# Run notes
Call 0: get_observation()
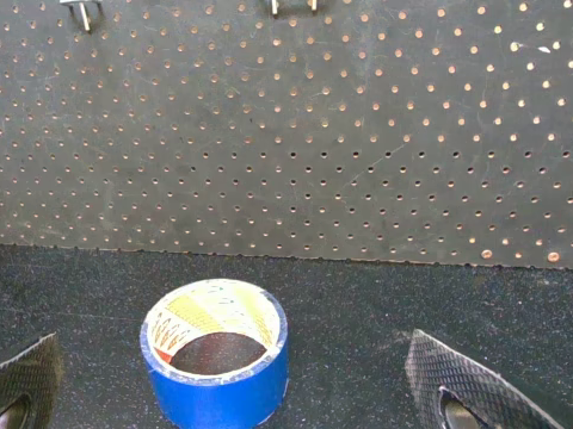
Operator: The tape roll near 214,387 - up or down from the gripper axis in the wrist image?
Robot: down
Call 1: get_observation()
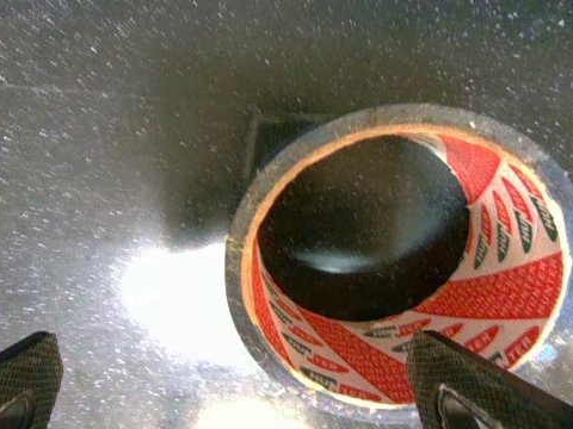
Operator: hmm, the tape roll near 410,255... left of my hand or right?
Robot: right
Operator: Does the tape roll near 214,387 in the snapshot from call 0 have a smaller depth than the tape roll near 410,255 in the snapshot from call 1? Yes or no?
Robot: no
